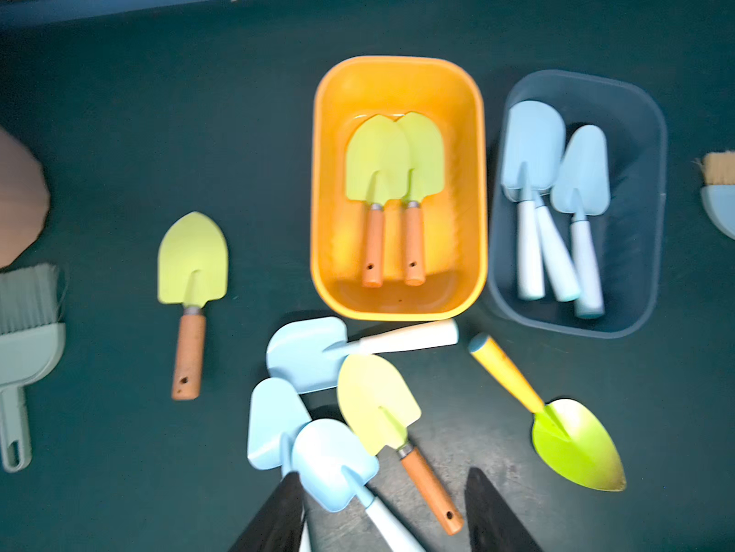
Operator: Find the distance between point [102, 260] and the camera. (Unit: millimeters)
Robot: 355
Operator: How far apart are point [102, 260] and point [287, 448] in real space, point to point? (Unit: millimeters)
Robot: 279
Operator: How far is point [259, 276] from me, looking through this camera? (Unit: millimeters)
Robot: 349
